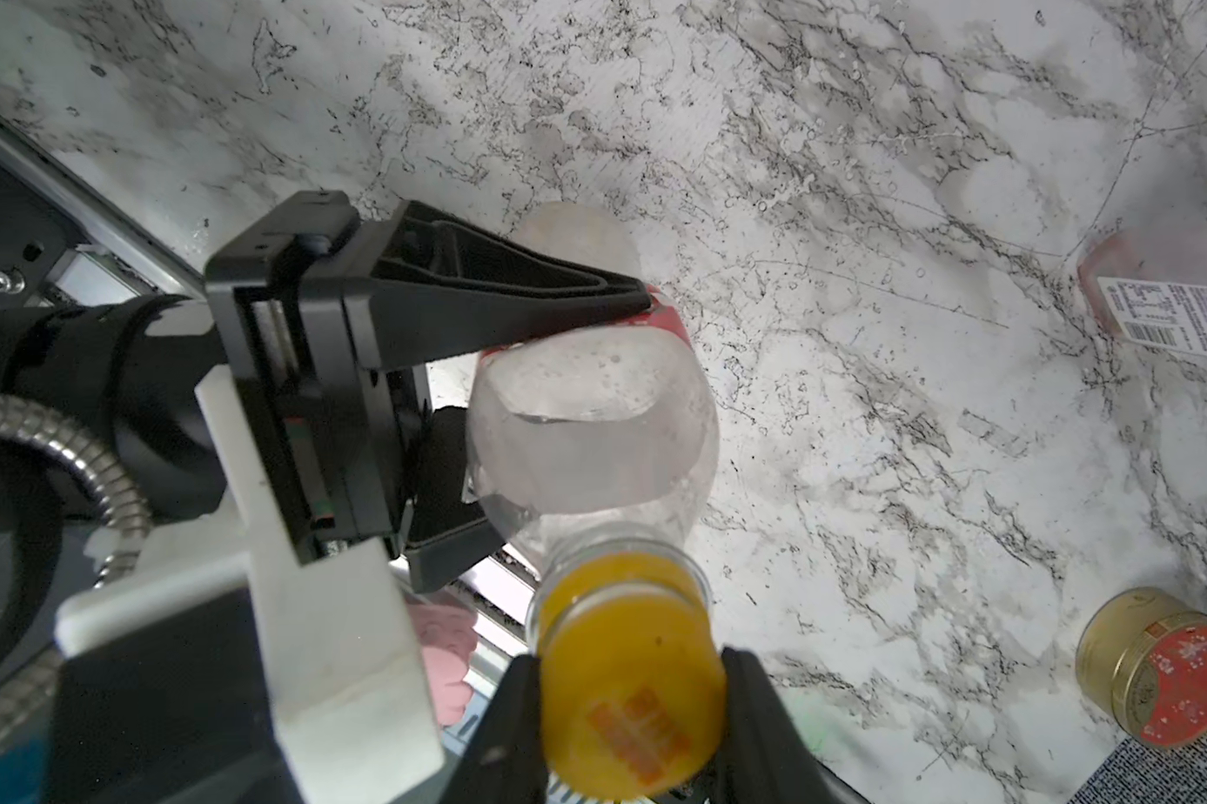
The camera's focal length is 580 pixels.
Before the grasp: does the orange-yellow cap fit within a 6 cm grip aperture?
yes

